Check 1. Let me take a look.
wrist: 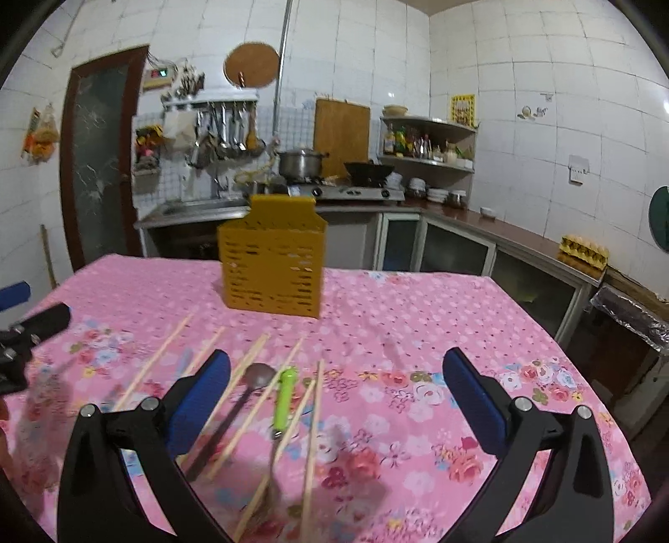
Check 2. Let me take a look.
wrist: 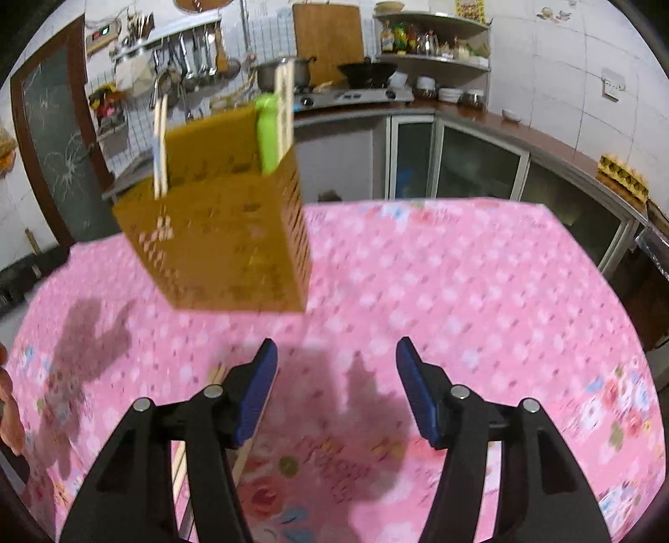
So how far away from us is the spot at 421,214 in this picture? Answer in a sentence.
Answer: It's about 32.1 centimetres away.
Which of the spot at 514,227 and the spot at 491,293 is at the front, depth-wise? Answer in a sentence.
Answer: It's the spot at 491,293.
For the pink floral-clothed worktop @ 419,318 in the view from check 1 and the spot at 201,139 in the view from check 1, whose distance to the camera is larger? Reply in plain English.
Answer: The spot at 201,139 in the view from check 1, I'd say.
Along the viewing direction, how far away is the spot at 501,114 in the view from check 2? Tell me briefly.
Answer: Roughly 112.2 centimetres from the viewpoint.
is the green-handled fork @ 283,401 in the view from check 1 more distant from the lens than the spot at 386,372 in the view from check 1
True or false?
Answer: false
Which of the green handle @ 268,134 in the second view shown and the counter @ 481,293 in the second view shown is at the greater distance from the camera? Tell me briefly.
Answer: Farther: the counter
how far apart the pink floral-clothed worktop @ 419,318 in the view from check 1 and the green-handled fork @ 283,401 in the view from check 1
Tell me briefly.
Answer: Best guess: 25.3 centimetres.
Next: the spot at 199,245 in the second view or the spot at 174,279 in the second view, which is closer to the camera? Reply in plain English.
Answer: The spot at 199,245 in the second view, by the look of it.
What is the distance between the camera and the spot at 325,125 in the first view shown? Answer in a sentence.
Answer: The camera is 154.1 centimetres from the spot at 325,125 in the first view shown.
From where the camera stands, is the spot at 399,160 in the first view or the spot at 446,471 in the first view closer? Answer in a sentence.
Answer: The spot at 446,471 in the first view is the nearer one.
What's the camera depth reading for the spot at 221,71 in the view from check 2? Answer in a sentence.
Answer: I'd say 88.8 centimetres.
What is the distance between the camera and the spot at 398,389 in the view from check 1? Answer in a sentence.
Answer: That's 25.5 centimetres.
